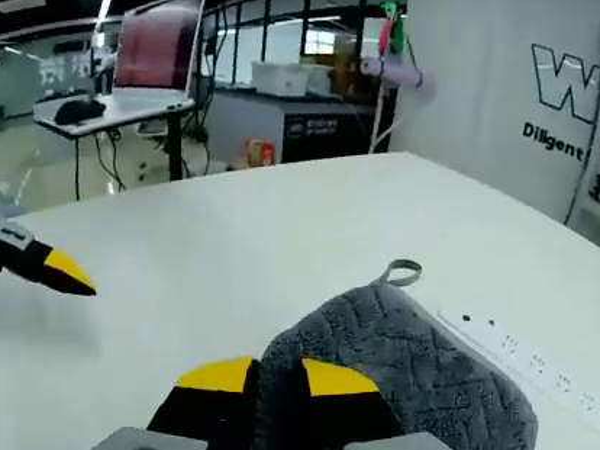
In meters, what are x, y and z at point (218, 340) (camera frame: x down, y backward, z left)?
(0.097, -0.237, 0.067)

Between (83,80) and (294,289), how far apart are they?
20.019 ft

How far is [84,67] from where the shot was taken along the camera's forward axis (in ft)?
13.336

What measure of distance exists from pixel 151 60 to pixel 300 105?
154.2cm

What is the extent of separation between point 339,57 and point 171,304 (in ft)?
8.596

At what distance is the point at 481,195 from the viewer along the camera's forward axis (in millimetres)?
674

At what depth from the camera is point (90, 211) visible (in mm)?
391

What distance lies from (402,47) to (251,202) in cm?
205.5

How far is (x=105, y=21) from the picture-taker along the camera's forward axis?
3929 mm

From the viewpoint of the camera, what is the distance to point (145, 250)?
1.078 ft

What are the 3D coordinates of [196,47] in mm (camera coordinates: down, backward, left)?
(-339, -488, 190)

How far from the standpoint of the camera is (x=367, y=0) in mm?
2844

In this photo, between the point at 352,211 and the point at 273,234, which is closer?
the point at 273,234

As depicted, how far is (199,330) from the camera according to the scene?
0.795 feet

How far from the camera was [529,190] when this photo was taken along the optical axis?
6.126 feet

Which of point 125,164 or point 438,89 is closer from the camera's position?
point 438,89

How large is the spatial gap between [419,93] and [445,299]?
2.344m

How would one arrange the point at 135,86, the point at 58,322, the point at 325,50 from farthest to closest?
the point at 325,50 > the point at 135,86 > the point at 58,322

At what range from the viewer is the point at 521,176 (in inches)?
74.57

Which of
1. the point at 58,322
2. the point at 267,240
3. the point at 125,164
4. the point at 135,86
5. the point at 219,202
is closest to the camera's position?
the point at 58,322

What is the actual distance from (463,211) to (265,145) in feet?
5.760

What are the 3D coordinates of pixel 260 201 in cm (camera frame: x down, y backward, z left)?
(-3.8, -48.6, 6.3)

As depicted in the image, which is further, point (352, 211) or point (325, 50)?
point (325, 50)
